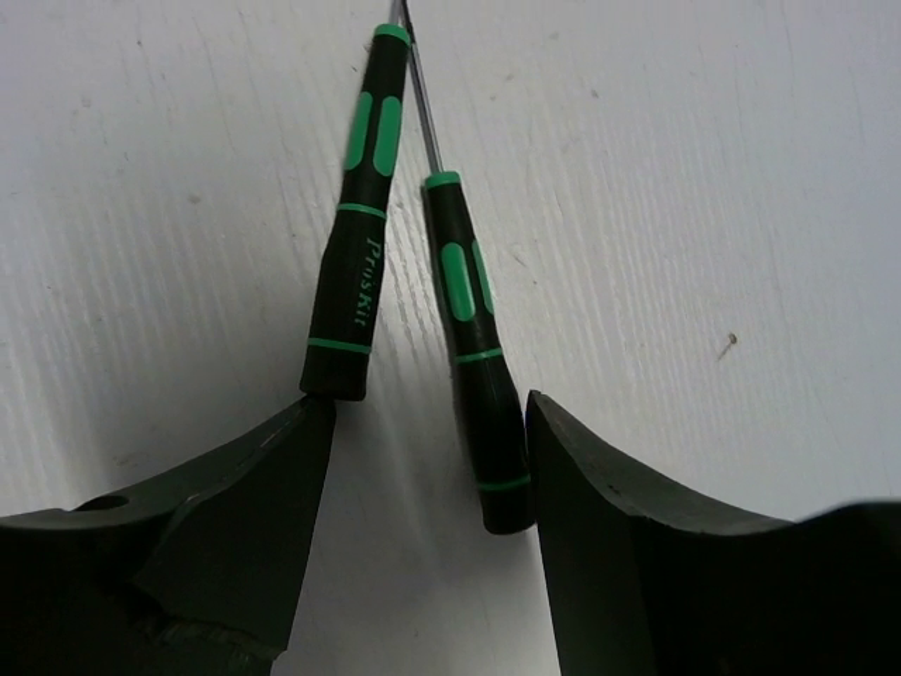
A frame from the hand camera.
Give the horizontal offset in the image from the fingertips to the screwdriver seen at [489, 411]. (in cm)

1.6 centimeters to the right

How far off is the screwdriver seen at [489, 411] from whoever took this picture? (in cm)

14.6 centimeters

